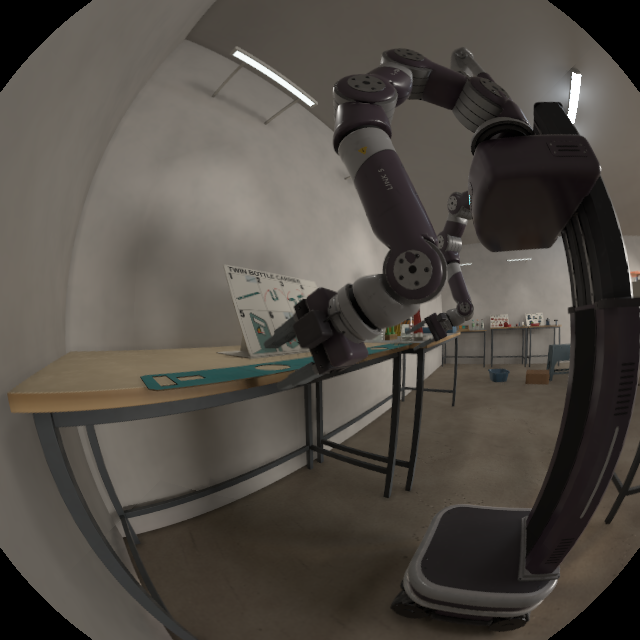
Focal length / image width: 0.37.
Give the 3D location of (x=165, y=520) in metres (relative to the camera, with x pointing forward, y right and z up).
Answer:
(0.601, -0.670, -0.870)

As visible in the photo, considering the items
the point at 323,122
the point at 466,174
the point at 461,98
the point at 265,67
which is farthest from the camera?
the point at 466,174

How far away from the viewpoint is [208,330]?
2.969ft

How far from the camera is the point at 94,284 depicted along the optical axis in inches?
21.20

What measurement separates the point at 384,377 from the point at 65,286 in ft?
7.855

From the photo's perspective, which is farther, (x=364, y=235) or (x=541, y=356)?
(x=541, y=356)

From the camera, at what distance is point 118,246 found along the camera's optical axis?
60.2 cm

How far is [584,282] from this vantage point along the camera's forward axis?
0.262 m

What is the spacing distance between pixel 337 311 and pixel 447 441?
5.777 ft

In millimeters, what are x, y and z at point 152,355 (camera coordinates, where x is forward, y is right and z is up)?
(542, -468, -99)

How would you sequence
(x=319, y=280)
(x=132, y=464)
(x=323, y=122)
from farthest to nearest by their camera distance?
(x=323, y=122), (x=319, y=280), (x=132, y=464)

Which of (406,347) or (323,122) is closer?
(406,347)

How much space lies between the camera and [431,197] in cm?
281.8

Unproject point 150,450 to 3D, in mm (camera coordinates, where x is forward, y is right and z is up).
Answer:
(646, -651, -501)

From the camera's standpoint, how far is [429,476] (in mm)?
1051

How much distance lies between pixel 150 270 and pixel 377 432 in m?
1.888

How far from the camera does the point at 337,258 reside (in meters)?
1.653

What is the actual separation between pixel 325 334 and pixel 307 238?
4.177 feet

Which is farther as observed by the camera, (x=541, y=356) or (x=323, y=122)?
(x=541, y=356)

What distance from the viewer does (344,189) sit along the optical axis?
179.3cm

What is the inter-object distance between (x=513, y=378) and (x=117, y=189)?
15.170 ft

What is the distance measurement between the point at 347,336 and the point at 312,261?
4.085 feet

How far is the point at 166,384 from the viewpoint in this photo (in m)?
0.257
